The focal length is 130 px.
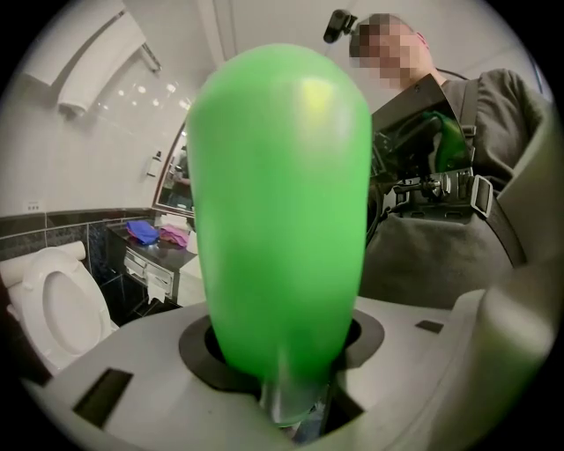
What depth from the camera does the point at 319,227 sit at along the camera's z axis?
4.4cm

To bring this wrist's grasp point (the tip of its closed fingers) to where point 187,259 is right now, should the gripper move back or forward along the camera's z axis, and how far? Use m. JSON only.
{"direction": "forward", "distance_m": 0.461}

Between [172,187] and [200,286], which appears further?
[172,187]

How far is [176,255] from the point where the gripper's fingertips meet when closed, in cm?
69.8

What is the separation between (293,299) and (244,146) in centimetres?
5.6

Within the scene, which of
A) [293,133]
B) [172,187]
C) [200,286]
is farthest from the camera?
[172,187]

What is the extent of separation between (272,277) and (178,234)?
2.867 feet

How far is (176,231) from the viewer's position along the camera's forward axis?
0.706 m

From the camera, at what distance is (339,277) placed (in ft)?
0.161

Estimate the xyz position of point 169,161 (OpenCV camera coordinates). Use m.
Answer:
(-0.806, -0.426, 0.753)

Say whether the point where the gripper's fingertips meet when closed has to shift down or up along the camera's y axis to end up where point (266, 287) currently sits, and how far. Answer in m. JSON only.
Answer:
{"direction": "up", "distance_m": 0.029}

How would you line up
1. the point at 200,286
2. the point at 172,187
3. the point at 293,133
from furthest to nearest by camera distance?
the point at 172,187, the point at 200,286, the point at 293,133

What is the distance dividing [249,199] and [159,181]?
3.702 ft

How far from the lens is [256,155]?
0.039m

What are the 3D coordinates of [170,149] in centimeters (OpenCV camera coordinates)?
(-78.9, -50.9, 72.2)

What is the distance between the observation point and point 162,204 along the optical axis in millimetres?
810

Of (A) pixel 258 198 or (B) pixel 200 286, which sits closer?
(A) pixel 258 198

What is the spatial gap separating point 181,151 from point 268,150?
1201 millimetres

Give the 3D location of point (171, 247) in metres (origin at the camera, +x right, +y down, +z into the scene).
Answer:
(-0.588, 0.153, 0.590)

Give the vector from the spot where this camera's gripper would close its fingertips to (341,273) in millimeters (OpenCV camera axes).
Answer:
(17, -31, -61)

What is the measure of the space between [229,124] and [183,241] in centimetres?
85.7

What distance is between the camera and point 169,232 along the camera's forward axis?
2.093ft

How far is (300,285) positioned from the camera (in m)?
0.044

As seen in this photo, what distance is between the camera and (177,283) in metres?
0.483

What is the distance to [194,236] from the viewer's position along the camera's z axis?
0.646 meters

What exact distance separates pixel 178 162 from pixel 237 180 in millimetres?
1197
